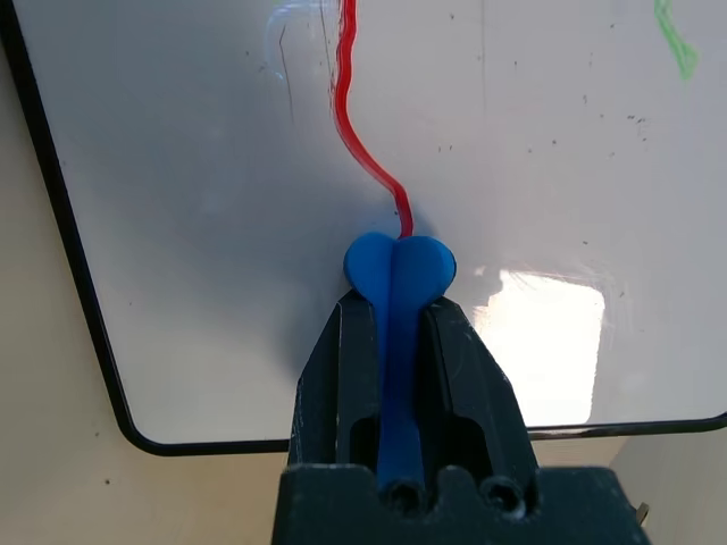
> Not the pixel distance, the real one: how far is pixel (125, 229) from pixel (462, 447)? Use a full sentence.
The actual distance between pixel (125, 229) and pixel (462, 447) is close to 114 millimetres.
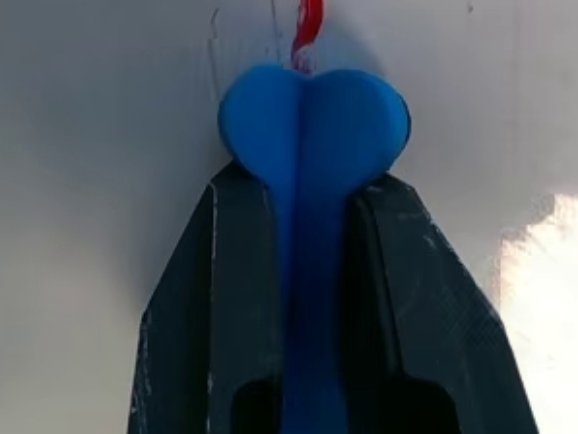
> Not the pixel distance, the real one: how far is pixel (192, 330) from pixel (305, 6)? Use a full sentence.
The actual distance between pixel (192, 330) and pixel (305, 6) is close to 69 millimetres.
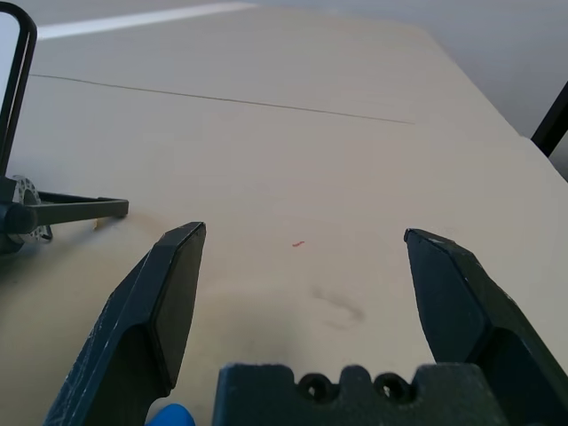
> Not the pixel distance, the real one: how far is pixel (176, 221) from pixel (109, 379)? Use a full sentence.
The actual distance between pixel (176, 221) and pixel (109, 379) is close to 173 millimetres.
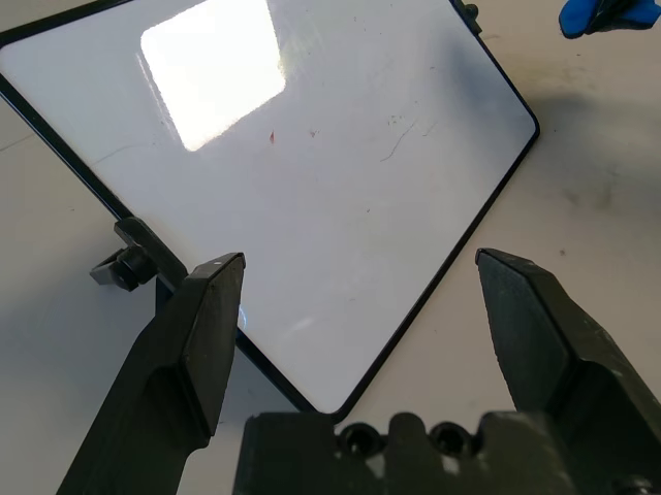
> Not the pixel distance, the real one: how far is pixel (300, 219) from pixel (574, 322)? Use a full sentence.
The actual distance between pixel (300, 219) and pixel (574, 322) is close to 147 millimetres.
